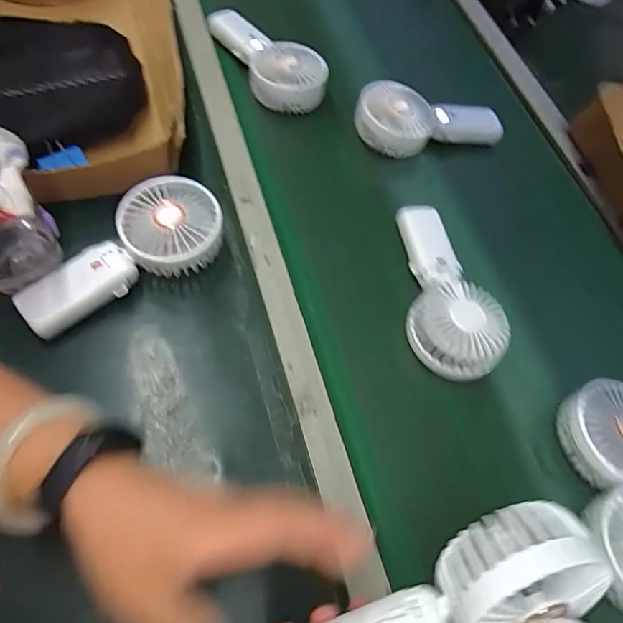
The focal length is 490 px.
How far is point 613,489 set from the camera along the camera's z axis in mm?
402

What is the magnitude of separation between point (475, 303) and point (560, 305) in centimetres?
26.8

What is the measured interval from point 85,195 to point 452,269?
35.9 cm

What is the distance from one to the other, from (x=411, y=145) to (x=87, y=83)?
0.346m

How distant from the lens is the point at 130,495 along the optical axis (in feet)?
0.851

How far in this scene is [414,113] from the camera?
57.7cm

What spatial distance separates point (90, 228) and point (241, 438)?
25.5cm

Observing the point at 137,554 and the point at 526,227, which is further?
the point at 526,227

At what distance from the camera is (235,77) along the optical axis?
624 millimetres

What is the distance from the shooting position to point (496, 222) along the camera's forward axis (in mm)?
650

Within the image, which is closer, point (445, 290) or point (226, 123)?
point (445, 290)

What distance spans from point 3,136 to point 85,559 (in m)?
0.281

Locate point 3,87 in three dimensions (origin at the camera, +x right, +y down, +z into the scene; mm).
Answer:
(-286, -208, 453)

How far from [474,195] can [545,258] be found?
0.131 meters

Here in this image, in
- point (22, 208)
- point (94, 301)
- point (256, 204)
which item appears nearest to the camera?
point (22, 208)

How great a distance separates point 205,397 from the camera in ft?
1.331

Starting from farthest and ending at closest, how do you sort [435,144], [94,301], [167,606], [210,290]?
[435,144] > [210,290] > [94,301] > [167,606]

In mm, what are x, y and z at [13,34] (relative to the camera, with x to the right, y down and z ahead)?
(-301, -281, 492)

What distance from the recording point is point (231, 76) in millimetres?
624

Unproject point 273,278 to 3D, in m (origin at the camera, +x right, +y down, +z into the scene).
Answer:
(-0.037, -0.033, 0.479)

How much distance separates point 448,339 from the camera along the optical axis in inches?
17.27

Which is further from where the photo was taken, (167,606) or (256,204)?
(256,204)

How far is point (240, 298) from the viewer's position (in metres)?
0.460
